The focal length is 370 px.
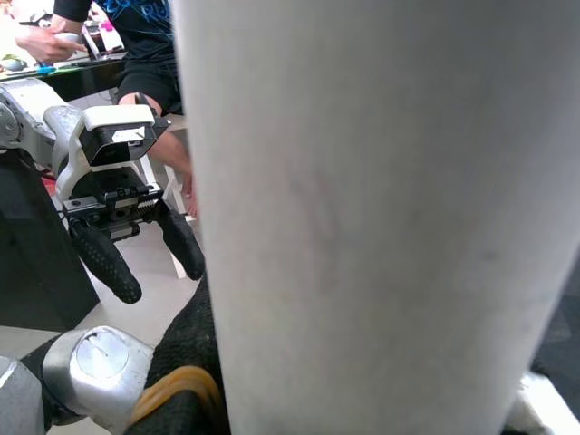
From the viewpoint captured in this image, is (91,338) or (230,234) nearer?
(230,234)

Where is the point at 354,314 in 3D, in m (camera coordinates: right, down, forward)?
(0.009, 0.015, 0.053)

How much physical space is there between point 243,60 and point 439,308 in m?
0.04

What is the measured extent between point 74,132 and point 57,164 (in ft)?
0.23

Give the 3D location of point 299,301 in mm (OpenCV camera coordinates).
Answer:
(1, 13, 55)

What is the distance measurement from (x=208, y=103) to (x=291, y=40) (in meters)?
0.01

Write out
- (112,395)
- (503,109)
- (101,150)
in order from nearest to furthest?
1. (503,109)
2. (101,150)
3. (112,395)

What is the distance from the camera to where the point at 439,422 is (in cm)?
6.1

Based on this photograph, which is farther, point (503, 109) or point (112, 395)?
point (112, 395)

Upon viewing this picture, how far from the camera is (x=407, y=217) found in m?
0.05

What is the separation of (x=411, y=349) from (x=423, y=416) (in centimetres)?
1.5

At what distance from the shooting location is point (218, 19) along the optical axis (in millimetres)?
48

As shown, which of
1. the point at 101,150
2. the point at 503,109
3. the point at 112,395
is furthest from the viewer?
the point at 112,395

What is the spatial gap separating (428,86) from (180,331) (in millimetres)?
61

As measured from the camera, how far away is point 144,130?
0.811 ft

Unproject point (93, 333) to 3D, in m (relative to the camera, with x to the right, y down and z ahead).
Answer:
(-0.191, 0.116, 0.352)

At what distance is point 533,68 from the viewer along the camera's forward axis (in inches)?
1.67

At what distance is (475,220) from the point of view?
47 mm

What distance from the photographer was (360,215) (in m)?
0.05

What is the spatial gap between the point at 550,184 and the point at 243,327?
0.163 feet

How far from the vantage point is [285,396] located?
63 mm

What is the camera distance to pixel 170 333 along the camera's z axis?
7.3 cm

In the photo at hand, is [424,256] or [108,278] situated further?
[108,278]
